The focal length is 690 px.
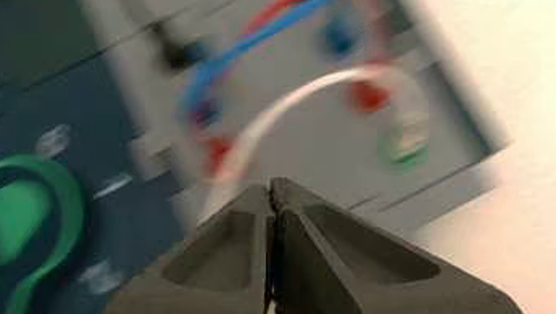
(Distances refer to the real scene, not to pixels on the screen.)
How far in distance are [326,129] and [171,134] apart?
0.181 ft

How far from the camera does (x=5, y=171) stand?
0.225m

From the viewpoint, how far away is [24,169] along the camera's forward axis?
0.225 meters

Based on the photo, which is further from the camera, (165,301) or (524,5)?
(524,5)

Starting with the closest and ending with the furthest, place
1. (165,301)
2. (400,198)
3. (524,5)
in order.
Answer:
1. (165,301)
2. (400,198)
3. (524,5)

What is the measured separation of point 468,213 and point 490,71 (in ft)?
0.228

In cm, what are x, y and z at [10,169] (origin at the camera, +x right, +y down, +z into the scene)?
(-9.0, 0.4, 22.5)

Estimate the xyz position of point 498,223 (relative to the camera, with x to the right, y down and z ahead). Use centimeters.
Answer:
(9.8, 2.9, 32.0)

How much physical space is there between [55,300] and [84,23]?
10.2 cm

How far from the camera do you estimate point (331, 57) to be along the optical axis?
0.816 feet

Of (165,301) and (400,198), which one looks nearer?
(165,301)

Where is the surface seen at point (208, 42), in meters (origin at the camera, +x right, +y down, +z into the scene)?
(-0.026, -0.043, 0.251)

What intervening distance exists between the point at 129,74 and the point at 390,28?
9.7cm

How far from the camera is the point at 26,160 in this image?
0.224 m

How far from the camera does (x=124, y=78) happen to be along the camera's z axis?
0.820ft

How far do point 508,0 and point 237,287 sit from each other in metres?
0.291

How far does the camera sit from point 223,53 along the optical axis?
0.250 meters

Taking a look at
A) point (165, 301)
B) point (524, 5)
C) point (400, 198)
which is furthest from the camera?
point (524, 5)

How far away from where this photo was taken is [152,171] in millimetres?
243

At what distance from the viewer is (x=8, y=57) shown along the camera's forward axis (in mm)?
253

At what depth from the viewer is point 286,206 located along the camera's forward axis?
0.407ft

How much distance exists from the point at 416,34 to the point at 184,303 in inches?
7.36

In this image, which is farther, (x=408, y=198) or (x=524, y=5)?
(x=524, y=5)
